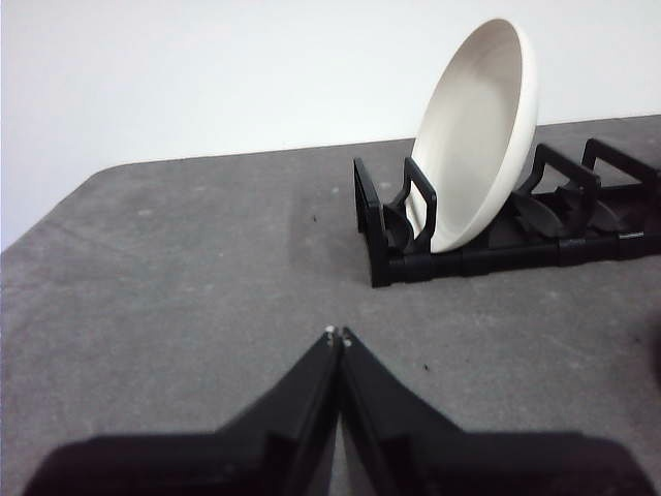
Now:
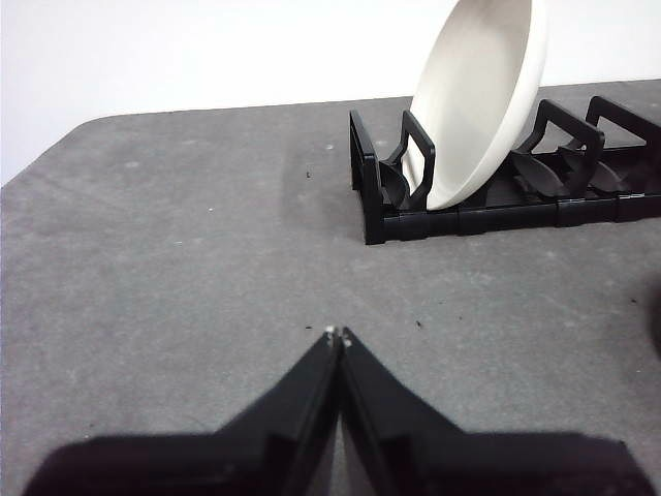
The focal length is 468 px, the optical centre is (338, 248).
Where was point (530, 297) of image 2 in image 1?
[535, 338]
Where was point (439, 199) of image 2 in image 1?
[443, 242]
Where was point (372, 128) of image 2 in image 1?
[376, 171]
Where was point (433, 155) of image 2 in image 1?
[434, 201]
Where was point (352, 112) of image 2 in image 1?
[355, 158]
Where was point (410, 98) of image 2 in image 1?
[412, 141]
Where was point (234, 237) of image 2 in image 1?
[245, 282]
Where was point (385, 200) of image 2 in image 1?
[390, 243]
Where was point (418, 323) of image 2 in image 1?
[426, 367]
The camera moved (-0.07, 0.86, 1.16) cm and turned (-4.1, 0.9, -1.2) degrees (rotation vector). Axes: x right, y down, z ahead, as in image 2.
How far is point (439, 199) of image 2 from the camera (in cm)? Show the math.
Match in image 1: (443, 242)
Lens distortion: small
With the camera's turn undone = (443, 242) rotated by (4.1, -0.9, 1.2) degrees = (436, 211)
Shift in y = 211 - 199 = 12 px
Pixels from centre = 211 - 248 = -37 px
Depth = (focal length · move down - pixels from centre · move ahead) / shift = (468 · 0.86 - (-37) · 1.16) / 12 = (402.48 - (-42.92)) / 12 = 445.4 / 12 = 37.1 cm
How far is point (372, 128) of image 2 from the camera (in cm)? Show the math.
Match in image 1: (376, 171)
Lens distortion: small
With the camera's turn undone = (376, 171) rotated by (4.1, -0.9, 1.2) degrees = (371, 137)
Shift in y = 137 - 128 = 9 px, too small to triangulate
Estimated depth ≈ 62.7 cm
